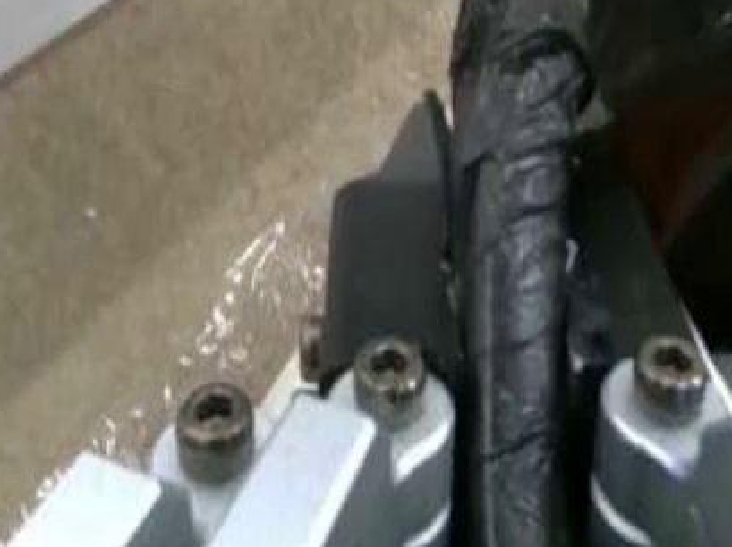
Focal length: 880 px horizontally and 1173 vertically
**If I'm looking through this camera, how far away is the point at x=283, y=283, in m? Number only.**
0.580

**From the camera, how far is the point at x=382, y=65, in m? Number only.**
0.671

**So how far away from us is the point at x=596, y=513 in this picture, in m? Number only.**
0.097

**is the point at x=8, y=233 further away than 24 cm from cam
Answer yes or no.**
yes

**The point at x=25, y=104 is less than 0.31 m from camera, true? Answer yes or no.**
no

